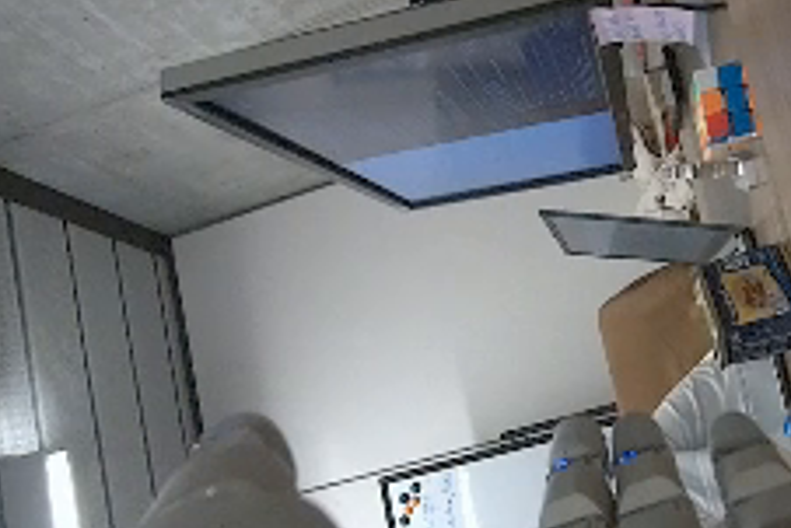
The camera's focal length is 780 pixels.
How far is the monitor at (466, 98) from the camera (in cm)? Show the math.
True span ≈ 35.7 cm
Edges: (262, 142), (618, 66)
Span in pixels = √((618 − 262)² + (142 − 66)²) = 364 px
Distance from the camera = focal length × true span ÷ span in pixels = 780 × 35.7 ÷ 364 = 76.5 cm
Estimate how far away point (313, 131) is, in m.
0.782
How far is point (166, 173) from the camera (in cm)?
220.1
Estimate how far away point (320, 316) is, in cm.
249.2
